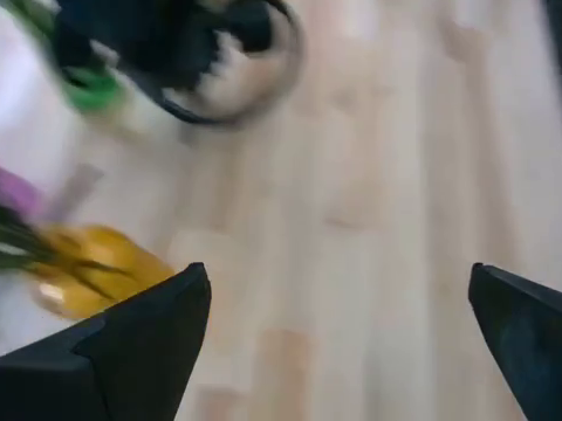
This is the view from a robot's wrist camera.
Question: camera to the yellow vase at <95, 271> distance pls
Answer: About 24.0 centimetres.

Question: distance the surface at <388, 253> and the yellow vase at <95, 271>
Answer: About 21.9 centimetres.

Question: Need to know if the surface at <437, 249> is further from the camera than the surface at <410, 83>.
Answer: No.

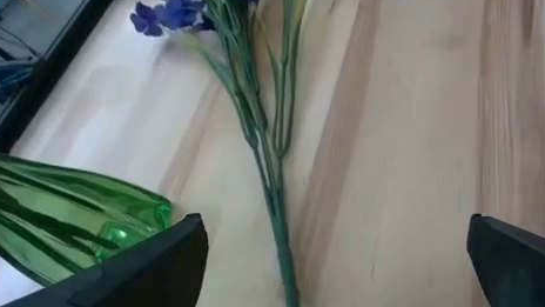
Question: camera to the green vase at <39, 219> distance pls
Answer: About 16.9 centimetres.

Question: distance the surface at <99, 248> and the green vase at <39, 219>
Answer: About 2.7 centimetres.

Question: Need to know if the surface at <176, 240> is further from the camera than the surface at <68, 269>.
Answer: No.

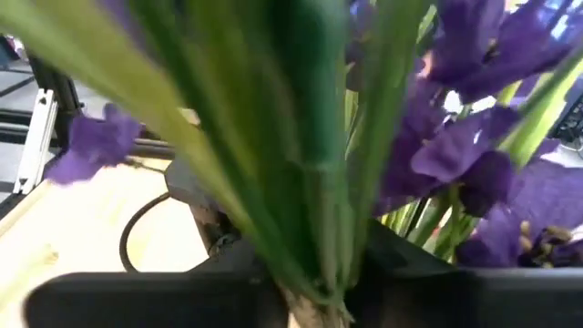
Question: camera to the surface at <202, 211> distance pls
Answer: About 25.9 centimetres.

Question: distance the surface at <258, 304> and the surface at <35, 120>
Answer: About 53.7 centimetres.

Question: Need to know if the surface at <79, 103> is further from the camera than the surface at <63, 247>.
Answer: Yes.

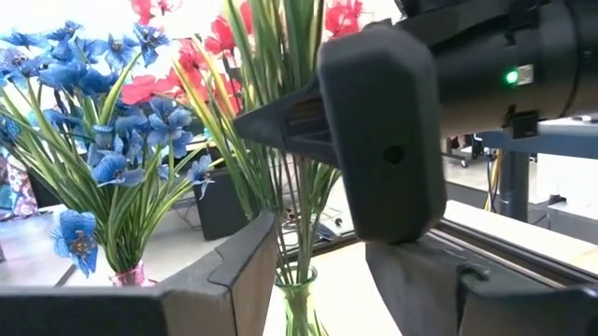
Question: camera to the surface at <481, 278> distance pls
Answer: About 6.0 centimetres.

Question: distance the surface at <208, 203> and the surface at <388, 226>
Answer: About 260.1 centimetres.

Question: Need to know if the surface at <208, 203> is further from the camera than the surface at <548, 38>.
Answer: Yes.

